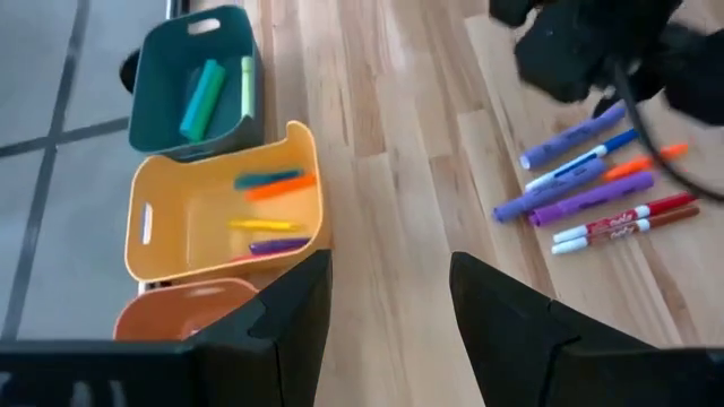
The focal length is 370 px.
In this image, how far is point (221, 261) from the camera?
1.376ft

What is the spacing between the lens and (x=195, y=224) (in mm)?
444

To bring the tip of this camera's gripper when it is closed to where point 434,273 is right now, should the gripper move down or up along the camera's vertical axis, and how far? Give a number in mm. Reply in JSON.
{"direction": "down", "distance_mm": 48}

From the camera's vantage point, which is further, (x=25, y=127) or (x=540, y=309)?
(x=25, y=127)

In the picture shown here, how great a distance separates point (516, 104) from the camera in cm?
42.7

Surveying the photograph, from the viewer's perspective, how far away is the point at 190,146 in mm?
394

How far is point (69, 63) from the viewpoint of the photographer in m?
1.986

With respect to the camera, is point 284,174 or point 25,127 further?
point 25,127

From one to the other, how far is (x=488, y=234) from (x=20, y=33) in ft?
9.919

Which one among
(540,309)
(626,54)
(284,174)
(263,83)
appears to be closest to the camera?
(540,309)

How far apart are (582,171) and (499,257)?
0.121m

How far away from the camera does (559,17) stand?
0.763 feet

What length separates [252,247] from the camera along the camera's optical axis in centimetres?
41.2

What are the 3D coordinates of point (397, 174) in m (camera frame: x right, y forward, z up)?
(0.038, 0.423, 0.037)

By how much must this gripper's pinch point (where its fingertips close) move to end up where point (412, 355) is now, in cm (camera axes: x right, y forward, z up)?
(3.6, 24.1, -12.4)

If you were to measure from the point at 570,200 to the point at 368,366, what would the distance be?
258 mm

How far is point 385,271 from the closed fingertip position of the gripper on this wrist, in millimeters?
280

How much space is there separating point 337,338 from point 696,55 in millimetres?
356

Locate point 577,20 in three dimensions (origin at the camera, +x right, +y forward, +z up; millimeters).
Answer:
(135, 229, 118)

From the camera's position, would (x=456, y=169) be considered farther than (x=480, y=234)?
Yes

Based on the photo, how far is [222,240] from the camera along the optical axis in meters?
0.430

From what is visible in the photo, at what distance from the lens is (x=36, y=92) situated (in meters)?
1.946

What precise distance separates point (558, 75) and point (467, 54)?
262mm

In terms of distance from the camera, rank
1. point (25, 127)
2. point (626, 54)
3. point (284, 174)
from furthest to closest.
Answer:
point (25, 127) → point (284, 174) → point (626, 54)

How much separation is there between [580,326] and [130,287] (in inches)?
64.69

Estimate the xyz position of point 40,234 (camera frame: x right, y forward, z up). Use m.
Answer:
(-1.408, 1.573, -0.119)

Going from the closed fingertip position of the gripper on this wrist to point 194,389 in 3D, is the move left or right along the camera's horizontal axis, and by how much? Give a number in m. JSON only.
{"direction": "left", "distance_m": 0.027}
